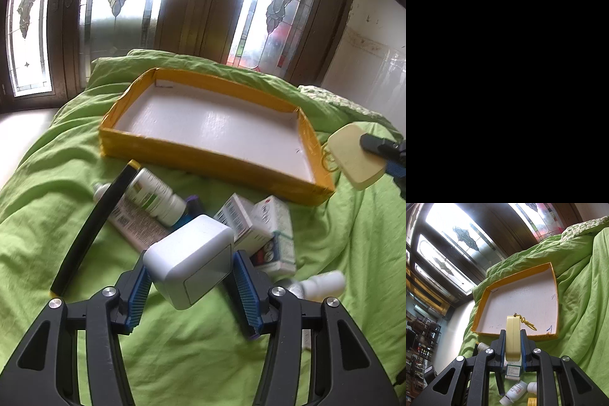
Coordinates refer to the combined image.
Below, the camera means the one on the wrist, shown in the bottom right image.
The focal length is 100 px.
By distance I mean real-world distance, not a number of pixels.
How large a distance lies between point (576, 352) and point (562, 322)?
0.090 metres

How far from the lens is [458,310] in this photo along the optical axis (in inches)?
91.95

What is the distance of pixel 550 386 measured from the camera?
3.7cm

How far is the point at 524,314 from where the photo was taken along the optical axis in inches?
11.03

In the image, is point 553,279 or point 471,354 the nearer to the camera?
point 553,279

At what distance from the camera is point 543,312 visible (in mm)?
244

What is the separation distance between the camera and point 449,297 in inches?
86.62

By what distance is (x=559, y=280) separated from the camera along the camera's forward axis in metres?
0.259

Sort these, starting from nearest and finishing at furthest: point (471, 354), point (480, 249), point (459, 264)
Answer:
point (471, 354)
point (480, 249)
point (459, 264)

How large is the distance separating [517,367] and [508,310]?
19.6 centimetres

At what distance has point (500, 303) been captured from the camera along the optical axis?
38.3cm

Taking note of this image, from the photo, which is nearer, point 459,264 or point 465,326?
point 459,264

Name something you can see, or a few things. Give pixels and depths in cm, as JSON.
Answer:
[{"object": "cream keychain tag", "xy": [513, 337], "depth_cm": 10.2}]

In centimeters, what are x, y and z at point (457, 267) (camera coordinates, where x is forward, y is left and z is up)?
(132.7, 81.5, 61.0)

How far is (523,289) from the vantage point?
13.32 inches

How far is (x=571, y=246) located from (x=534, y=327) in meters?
0.289

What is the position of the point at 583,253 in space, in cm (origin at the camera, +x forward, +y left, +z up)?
(20.4, -23.9, 17.0)

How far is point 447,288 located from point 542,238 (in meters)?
2.056
